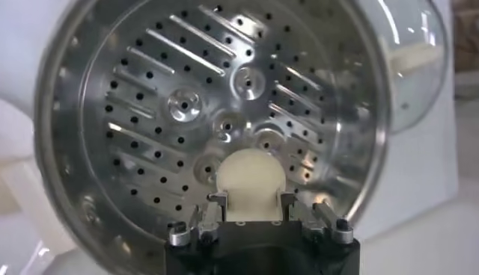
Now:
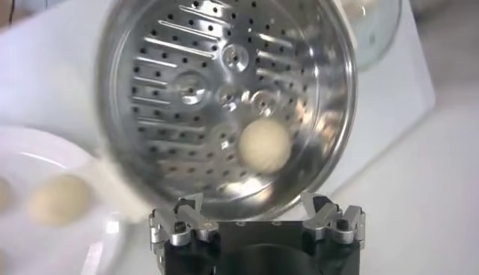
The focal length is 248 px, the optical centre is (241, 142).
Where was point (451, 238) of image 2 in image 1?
out of view
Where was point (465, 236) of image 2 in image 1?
out of view
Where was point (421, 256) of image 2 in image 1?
out of view
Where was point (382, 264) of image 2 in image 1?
out of view
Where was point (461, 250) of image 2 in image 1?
out of view
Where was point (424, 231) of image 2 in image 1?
out of view
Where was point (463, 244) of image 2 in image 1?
out of view
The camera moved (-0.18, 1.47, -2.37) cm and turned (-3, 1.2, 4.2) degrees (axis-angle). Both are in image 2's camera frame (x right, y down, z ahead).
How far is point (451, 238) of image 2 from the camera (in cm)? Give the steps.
Same point in image 1: out of view, so can't triangulate
Depth ≈ 44.8 cm
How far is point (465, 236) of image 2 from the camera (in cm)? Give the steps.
Same point in image 1: out of view, so can't triangulate
Depth ≈ 44.6 cm
